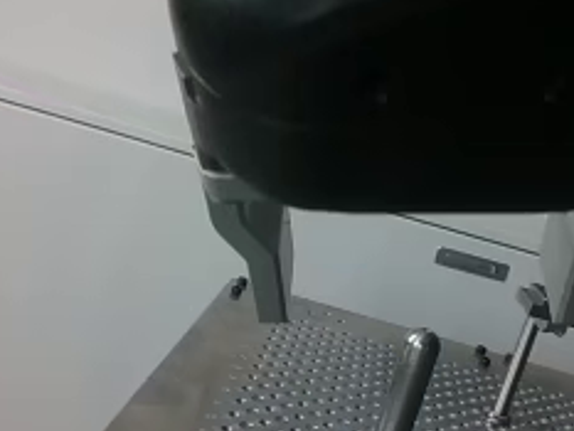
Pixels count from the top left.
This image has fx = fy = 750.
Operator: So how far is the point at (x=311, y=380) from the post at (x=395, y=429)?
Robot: Around 12.7 inches, point to point.
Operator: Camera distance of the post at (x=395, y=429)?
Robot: The camera is 9.1 inches from the post at (x=395, y=429).
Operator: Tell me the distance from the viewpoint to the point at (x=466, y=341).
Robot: Depth: 45.3 inches.
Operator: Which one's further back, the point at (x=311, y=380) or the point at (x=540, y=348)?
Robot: Probably the point at (x=540, y=348).
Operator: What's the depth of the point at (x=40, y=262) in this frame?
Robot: It's about 50.6 inches away.
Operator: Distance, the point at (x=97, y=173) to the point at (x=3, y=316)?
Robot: They're about 12.1 inches apart.
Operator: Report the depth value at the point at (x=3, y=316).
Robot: Estimated at 51.8 inches.
